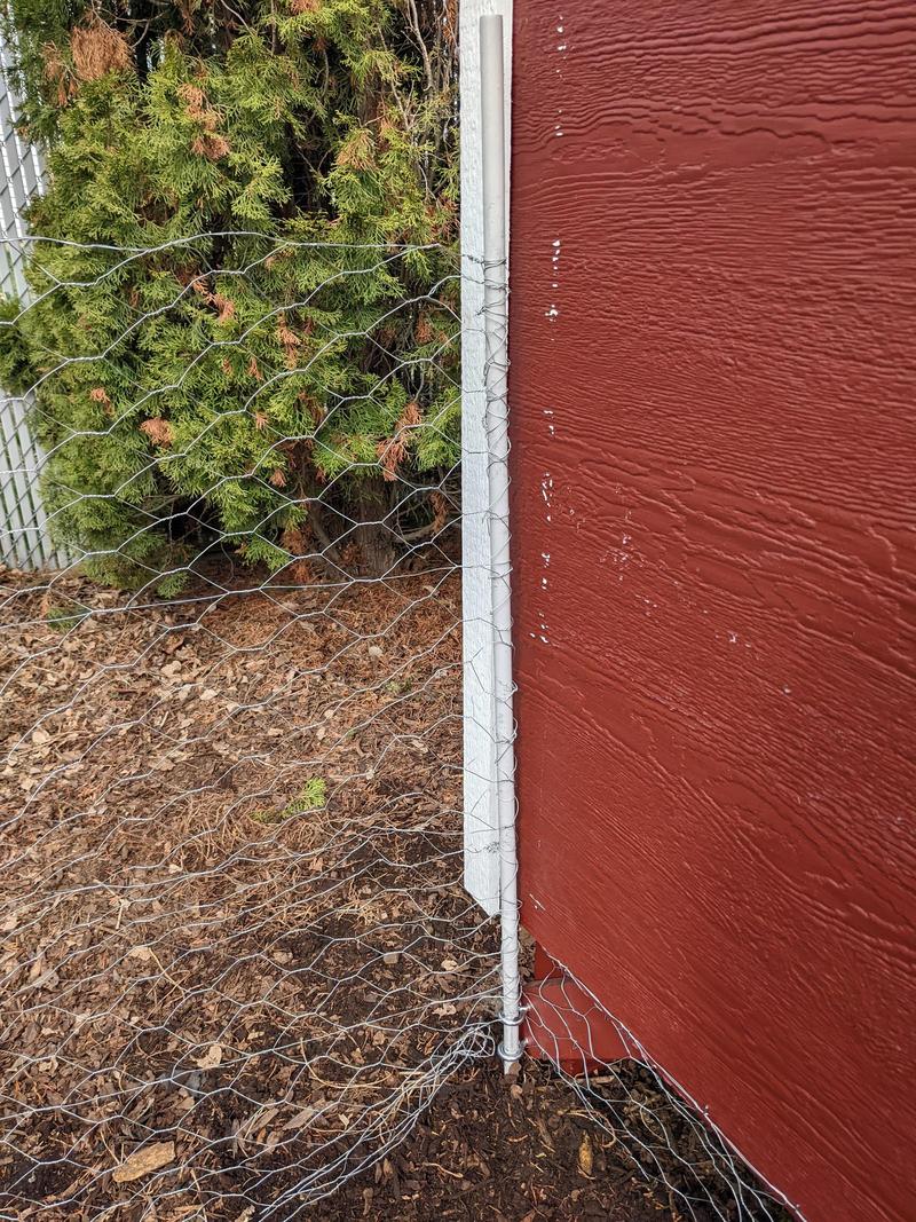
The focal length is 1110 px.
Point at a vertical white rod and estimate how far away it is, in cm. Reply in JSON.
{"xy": [502, 514], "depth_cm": 126.0}
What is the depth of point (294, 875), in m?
1.80
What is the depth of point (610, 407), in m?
1.10
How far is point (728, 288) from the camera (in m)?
0.98
